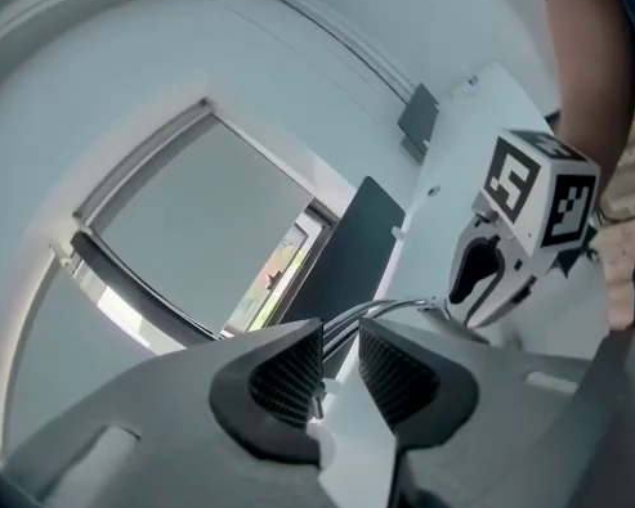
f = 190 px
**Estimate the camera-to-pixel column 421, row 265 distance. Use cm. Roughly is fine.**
54 centimetres

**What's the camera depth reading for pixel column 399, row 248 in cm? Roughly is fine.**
67 centimetres

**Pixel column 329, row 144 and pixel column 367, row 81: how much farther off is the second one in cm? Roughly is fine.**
22 centimetres

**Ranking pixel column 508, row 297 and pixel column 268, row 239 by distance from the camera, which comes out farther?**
pixel column 268, row 239

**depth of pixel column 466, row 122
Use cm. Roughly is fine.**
66 centimetres

